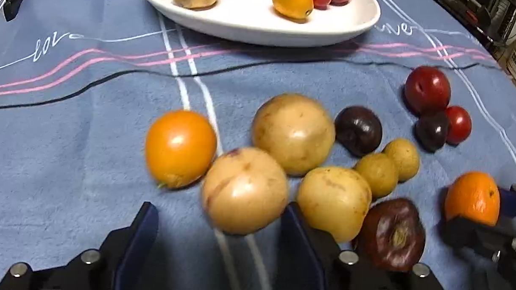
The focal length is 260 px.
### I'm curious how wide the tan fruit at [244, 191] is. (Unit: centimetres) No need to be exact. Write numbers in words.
Four centimetres.

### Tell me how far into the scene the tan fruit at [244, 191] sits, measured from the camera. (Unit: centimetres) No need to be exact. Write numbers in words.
Ten centimetres.

